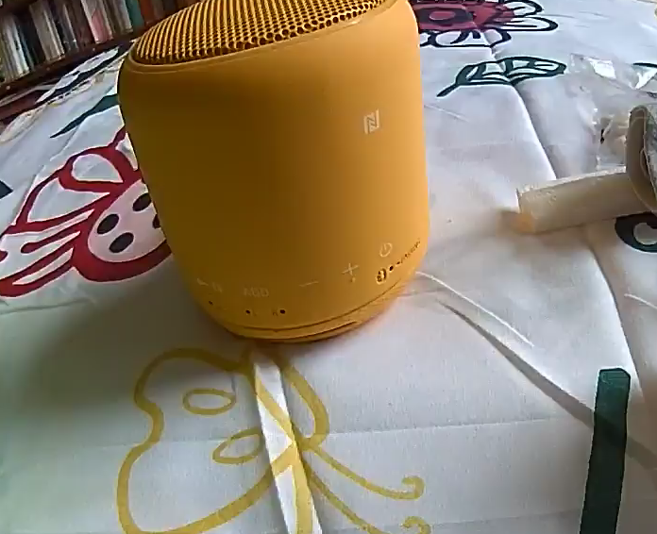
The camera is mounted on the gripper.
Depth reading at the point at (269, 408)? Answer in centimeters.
14.0 centimeters
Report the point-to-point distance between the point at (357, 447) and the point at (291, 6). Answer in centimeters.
9.9 centimeters
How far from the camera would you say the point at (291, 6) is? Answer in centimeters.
11.9 centimeters
